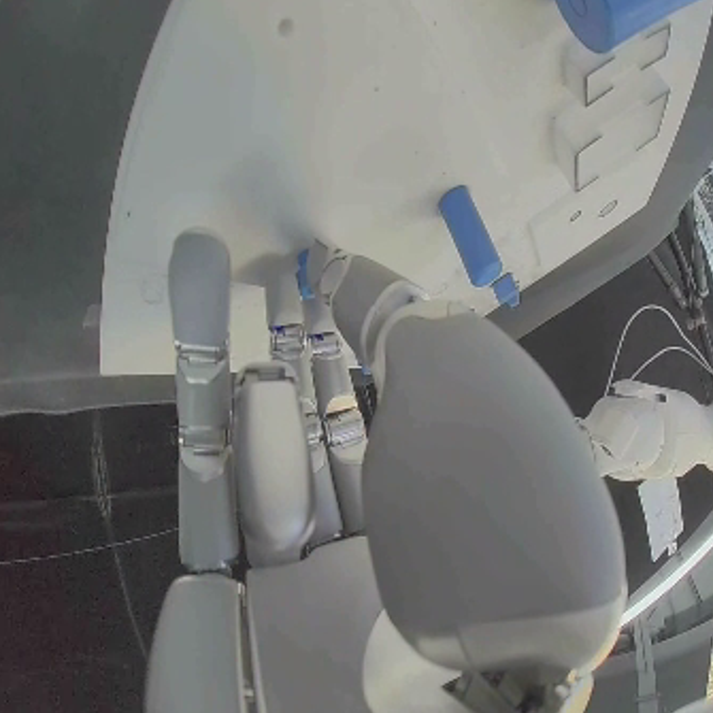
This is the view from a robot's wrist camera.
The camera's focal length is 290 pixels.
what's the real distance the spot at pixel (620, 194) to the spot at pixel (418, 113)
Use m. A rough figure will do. 0.24 meters
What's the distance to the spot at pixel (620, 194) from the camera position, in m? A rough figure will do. 0.18 meters
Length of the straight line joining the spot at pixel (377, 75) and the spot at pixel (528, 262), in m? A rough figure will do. 0.24 meters
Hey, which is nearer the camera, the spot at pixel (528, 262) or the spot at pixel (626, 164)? the spot at pixel (626, 164)
